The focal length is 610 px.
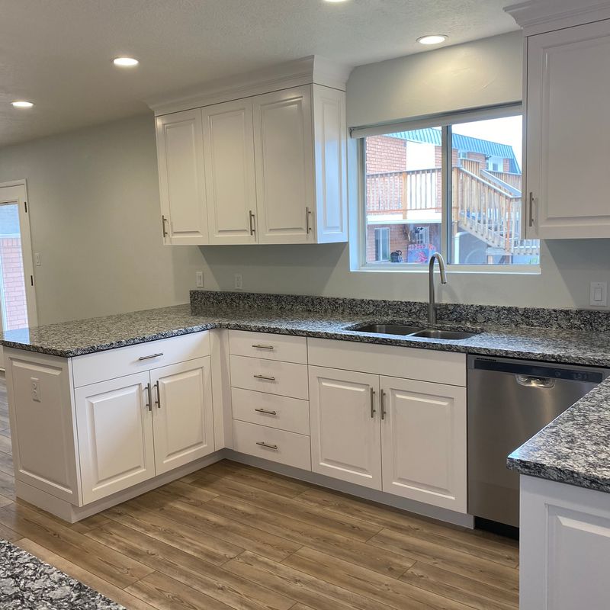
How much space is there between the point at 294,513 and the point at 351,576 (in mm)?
625

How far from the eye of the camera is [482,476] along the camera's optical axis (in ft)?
8.80

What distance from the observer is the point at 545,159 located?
8.50ft

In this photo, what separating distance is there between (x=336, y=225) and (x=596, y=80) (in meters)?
1.55

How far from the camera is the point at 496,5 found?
8.44ft

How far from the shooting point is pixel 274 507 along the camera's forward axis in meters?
3.09

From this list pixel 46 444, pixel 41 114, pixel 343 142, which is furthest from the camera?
pixel 41 114

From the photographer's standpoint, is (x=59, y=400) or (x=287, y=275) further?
(x=287, y=275)

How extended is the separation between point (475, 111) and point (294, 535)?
7.52 feet

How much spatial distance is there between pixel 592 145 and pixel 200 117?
234 centimetres

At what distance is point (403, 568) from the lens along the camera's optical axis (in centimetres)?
248

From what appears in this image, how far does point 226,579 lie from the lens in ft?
8.04

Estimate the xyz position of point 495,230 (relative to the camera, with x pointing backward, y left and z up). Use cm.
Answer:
(-321, -100, 39)

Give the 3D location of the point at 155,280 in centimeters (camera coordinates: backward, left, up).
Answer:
(-478, 117, 19)

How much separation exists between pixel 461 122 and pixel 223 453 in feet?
7.83

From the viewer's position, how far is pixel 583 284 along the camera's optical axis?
113 inches

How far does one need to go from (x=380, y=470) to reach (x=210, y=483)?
3.31ft

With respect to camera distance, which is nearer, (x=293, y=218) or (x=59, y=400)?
(x=59, y=400)

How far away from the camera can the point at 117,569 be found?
2.55 meters

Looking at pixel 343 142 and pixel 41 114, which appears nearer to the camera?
pixel 343 142

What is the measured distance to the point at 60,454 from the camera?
296 cm

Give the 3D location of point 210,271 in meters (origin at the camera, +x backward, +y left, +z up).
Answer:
(-4.44, 0.69, 0.25)

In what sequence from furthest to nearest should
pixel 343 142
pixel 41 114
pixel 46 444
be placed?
pixel 41 114, pixel 343 142, pixel 46 444
